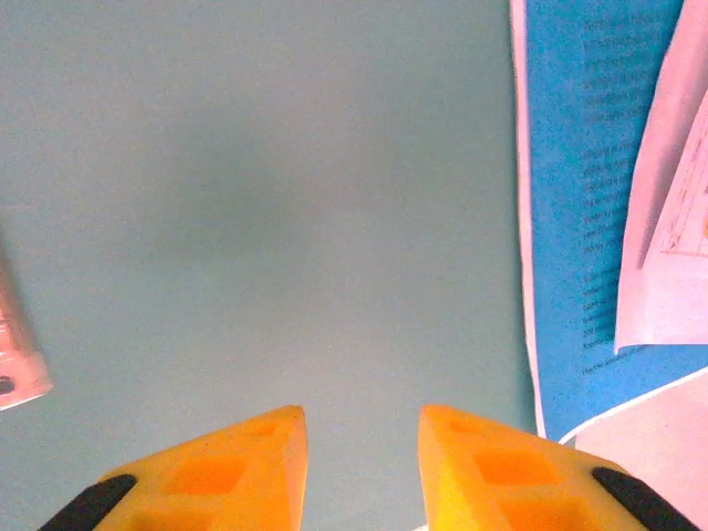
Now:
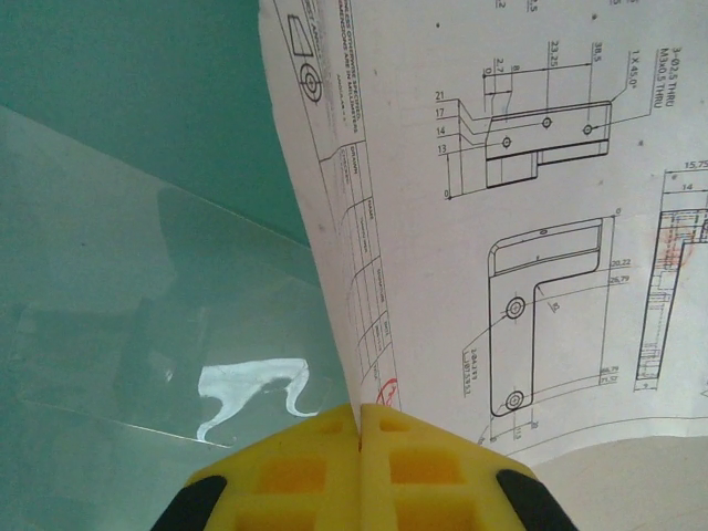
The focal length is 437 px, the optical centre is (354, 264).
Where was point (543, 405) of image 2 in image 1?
out of view
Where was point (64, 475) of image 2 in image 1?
out of view
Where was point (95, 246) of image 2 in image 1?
out of view
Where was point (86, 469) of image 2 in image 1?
out of view
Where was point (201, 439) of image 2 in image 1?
out of view
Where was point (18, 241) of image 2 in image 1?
out of view
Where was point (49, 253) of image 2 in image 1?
out of view
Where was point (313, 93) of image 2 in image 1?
out of view
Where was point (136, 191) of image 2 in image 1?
out of view
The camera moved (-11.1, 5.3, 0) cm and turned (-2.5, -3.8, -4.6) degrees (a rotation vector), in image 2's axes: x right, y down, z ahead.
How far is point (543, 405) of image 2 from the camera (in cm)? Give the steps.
Same point in image 1: out of view, so can't triangulate
Estimated depth ≈ 17.8 cm
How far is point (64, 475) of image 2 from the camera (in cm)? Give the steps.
Same point in image 1: out of view, so can't triangulate
Estimated depth ≈ 14.1 cm
